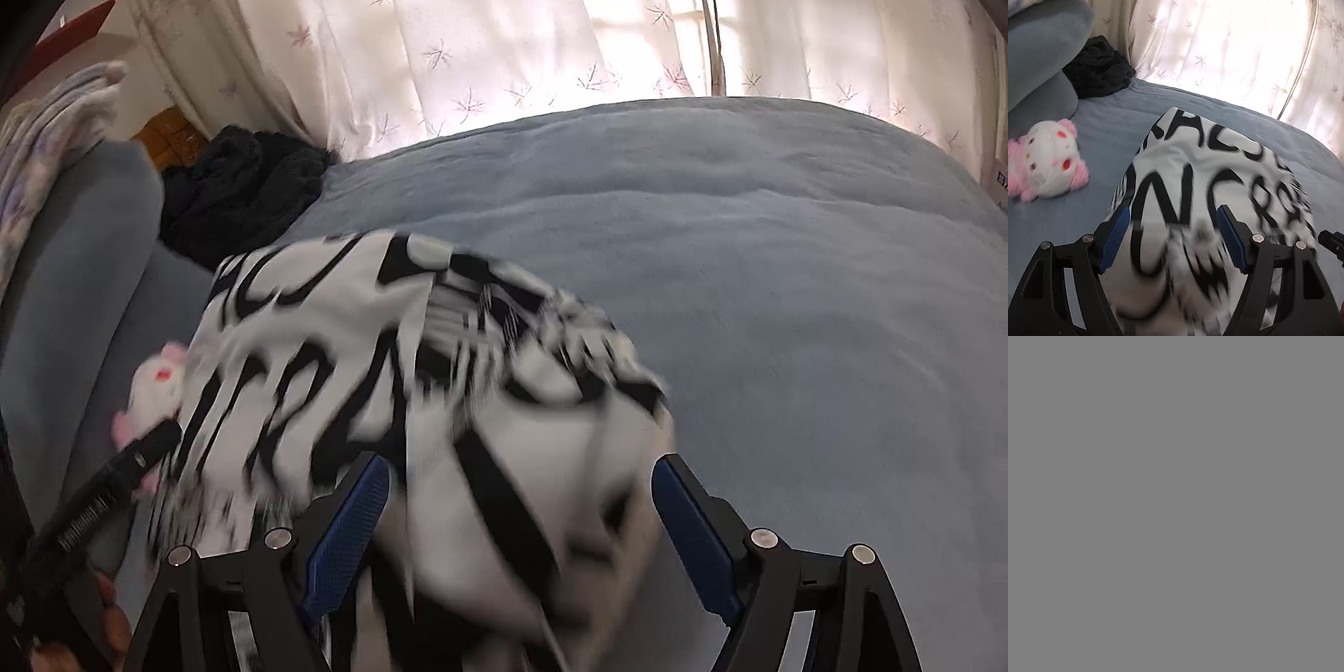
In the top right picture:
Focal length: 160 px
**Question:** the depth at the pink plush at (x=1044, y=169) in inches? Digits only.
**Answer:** 9.8

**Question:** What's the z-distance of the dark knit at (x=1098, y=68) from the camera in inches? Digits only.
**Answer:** 26.4

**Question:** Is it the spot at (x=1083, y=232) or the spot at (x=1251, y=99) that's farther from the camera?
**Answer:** spot at (x=1251, y=99)

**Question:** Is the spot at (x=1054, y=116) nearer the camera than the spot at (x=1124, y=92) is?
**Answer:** yes

